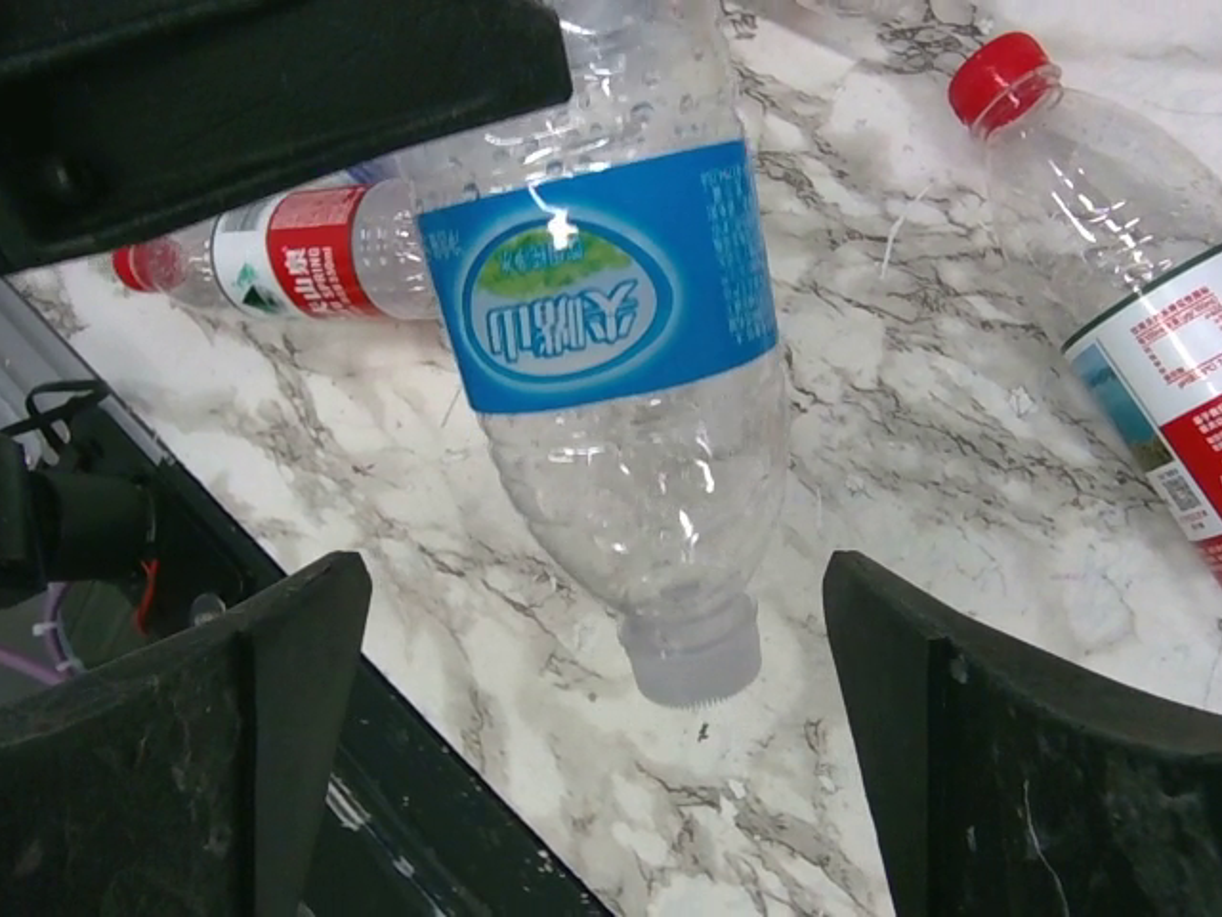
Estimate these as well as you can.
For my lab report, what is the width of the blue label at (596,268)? 37 mm
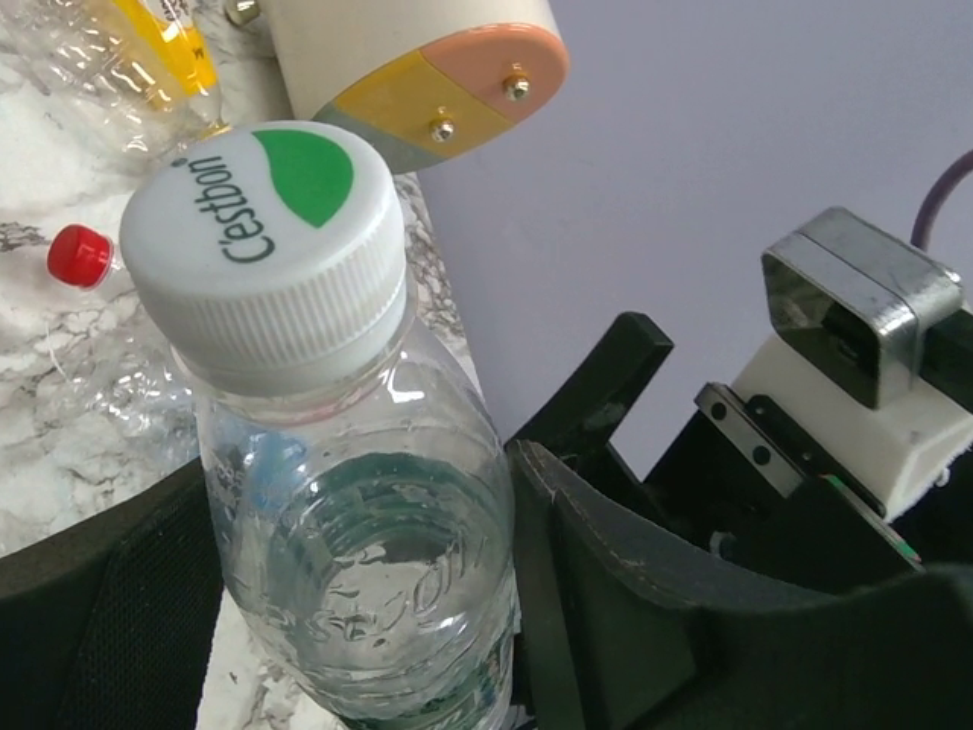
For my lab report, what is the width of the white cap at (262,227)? 36 mm
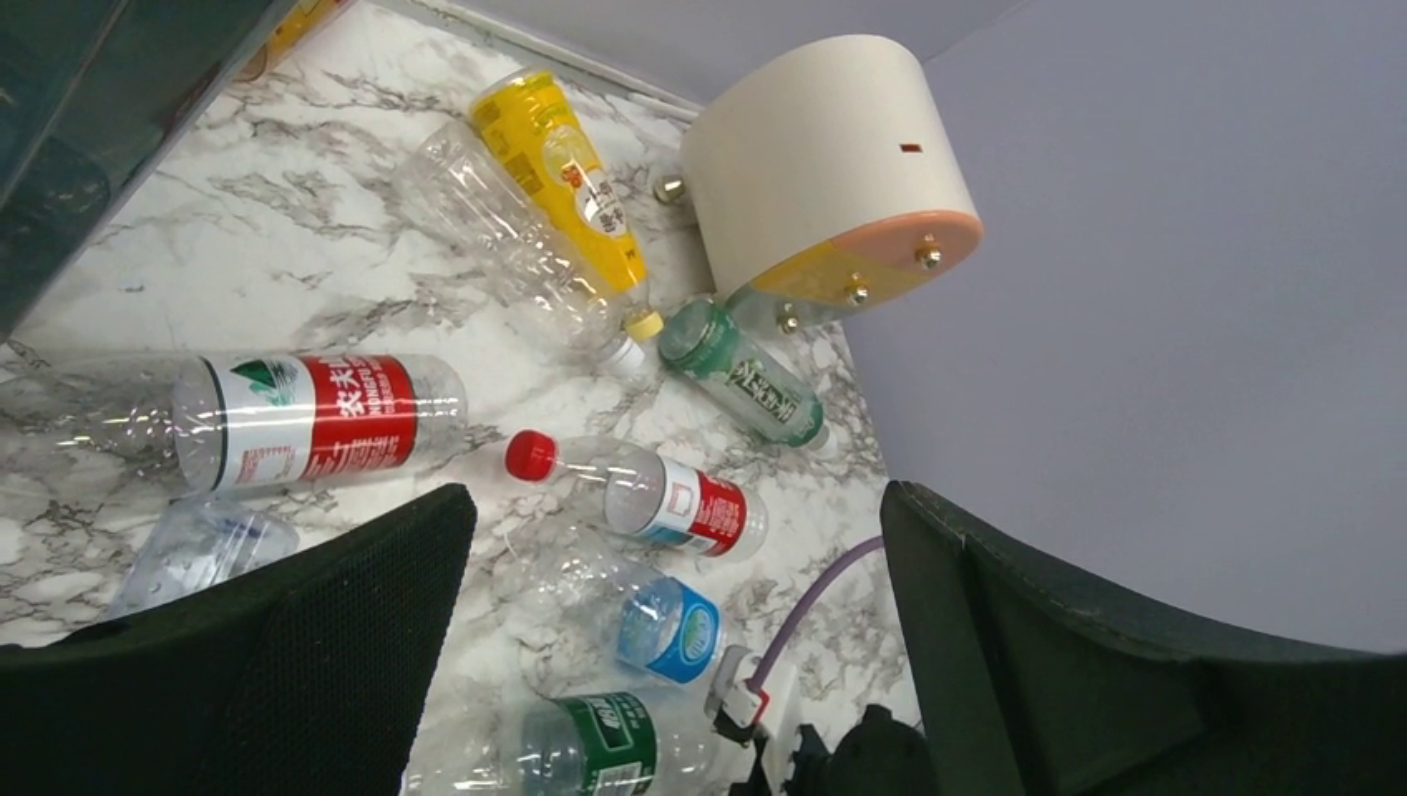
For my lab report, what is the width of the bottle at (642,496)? 63 mm
